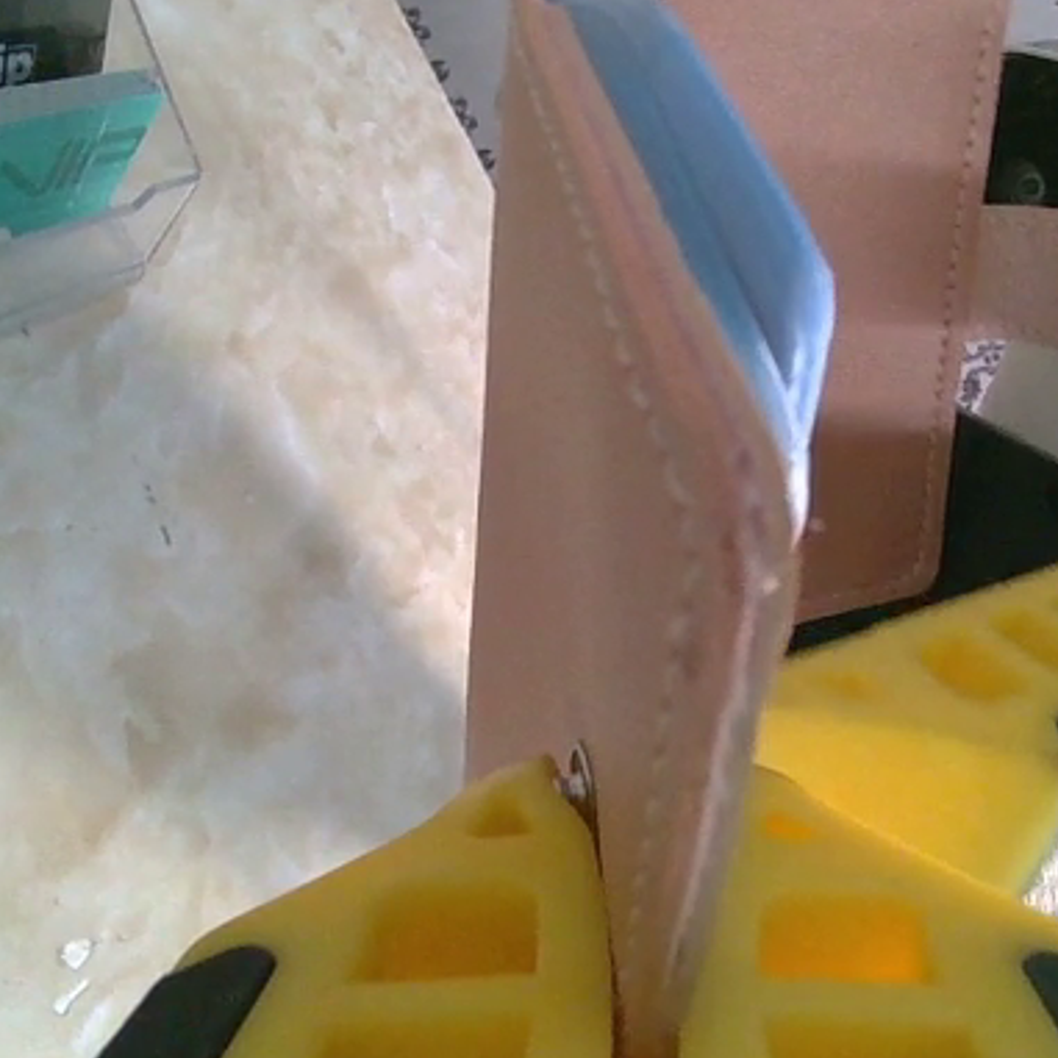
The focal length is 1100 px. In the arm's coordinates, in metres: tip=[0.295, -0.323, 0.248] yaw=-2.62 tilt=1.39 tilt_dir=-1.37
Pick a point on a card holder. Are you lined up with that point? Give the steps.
Card holder: pixel (670, 648)
Where the gripper would land if lowered straight down: left of the image
Error right in the image ~ -0.035 m, ignoring height (the point only appears right of the landing spot because of the viewpoint)
Error up in the image ~ -0.007 m
Image right, in the arm's axes = (cos(yaw), sin(yaw)) = (cos(-2.62), sin(-2.62)) = (-0.867, -0.498)
Image up, in the arm's axes = (-sin(yaw), cos(yaw)) = (0.498, -0.867)
Move = error right * image right + error up * image up = -0.035 * (-0.867, -0.498) + (-0.007) * (0.498, -0.867) = (0.027, 0.023) m
Goal = tip + move = (0.295, -0.323) + (0.027, 0.023) = (0.322, -0.300) m
Length of the move = sqrt(0.027**2 + 0.023**2) = 0.035 m
Lined up (within 0.02 m)? 0.035 >= 0.02, so no
